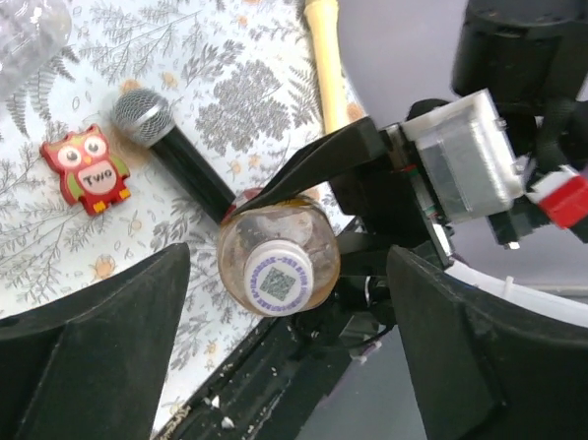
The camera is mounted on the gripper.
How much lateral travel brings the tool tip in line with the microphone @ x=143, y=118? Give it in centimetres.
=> left by 12.9
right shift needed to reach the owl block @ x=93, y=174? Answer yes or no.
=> No
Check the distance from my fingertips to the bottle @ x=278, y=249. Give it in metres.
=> 0.013
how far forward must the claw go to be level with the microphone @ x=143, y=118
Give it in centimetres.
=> 19.1
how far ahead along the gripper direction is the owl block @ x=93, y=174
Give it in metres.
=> 0.149
